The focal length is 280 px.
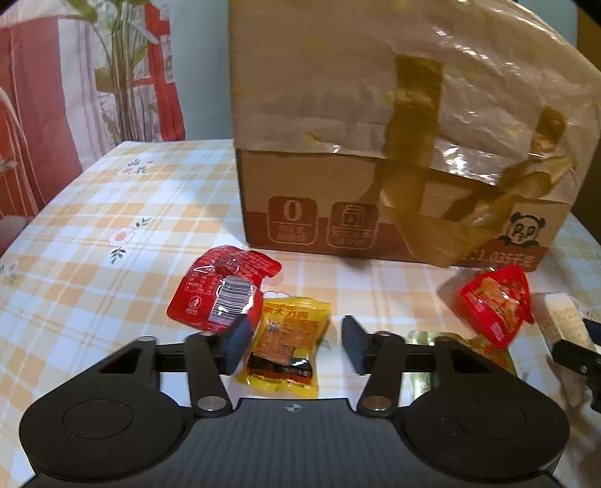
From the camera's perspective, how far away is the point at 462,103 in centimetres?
12.9

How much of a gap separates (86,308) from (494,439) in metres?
0.251

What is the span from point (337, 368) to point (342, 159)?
0.425 feet

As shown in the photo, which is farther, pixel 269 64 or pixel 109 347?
pixel 109 347

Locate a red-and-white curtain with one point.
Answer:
[56,113]

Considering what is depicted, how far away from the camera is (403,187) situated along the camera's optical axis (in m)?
0.163

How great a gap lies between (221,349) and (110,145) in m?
0.589

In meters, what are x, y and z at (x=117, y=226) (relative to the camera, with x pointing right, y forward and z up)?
(-0.190, 0.256, 0.031)

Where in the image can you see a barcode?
[222,289]

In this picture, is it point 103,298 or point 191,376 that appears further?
point 103,298

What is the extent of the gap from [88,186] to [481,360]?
47.1 cm

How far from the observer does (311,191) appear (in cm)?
18.9

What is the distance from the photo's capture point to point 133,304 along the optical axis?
0.607 feet

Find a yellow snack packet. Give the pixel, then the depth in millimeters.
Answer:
[287, 347], 155 millimeters

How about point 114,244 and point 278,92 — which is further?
point 114,244

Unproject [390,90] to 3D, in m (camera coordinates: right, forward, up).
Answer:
(0.054, 0.134, 0.094)

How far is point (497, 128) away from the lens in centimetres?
13.3

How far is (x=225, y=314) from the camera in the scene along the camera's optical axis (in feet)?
0.578

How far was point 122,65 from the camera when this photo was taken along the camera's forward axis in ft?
1.354

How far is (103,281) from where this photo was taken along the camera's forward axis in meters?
0.199
